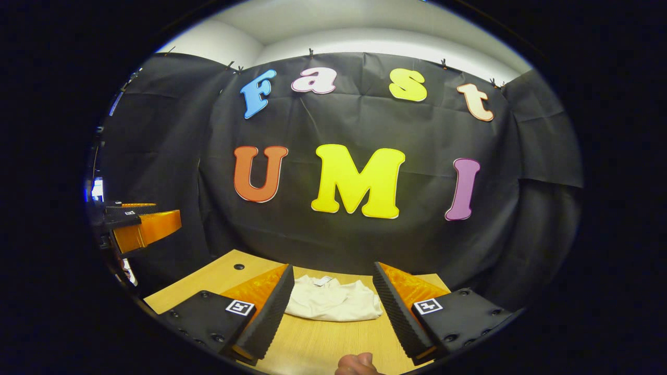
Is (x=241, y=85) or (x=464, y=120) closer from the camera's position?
(x=464, y=120)

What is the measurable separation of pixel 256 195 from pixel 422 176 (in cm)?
78.8

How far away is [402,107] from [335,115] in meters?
0.343

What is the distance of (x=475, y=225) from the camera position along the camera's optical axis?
2.015 feet

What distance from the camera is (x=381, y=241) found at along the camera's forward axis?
0.685 meters

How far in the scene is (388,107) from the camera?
2.287 feet

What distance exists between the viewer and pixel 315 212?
0.713 m

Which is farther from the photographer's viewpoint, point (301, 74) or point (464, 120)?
point (301, 74)

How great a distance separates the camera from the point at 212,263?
22.73 inches

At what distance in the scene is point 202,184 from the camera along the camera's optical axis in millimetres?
782

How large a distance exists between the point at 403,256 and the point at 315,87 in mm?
1083

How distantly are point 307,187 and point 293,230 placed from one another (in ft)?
0.779

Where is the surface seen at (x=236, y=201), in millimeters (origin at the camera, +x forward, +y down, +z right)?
(782, 61, -525)

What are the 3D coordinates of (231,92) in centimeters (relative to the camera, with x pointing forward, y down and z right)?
(78.0, -76.0, -69.9)

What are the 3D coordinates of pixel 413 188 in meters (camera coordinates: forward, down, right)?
(0.662, -0.017, 0.338)

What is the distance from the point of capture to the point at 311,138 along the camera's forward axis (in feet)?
2.387

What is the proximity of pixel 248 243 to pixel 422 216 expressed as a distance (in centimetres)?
88.4

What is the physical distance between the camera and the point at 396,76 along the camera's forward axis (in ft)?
2.283

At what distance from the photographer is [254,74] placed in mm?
801

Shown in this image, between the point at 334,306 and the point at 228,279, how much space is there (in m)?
0.453
